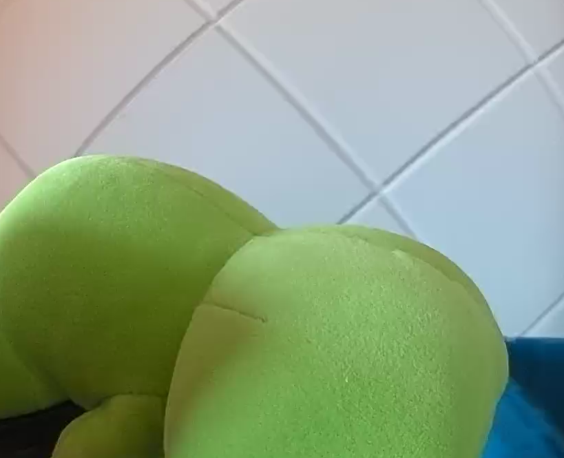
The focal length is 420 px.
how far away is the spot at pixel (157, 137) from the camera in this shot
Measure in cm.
69.3 centimeters.
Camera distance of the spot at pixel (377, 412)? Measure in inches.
2.8 inches.
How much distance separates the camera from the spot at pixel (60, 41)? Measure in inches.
26.3 inches.
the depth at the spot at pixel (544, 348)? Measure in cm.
39.5 centimeters.
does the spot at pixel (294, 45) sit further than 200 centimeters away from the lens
Nope.
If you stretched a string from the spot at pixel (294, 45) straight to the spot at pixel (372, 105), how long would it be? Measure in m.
0.165 meters.
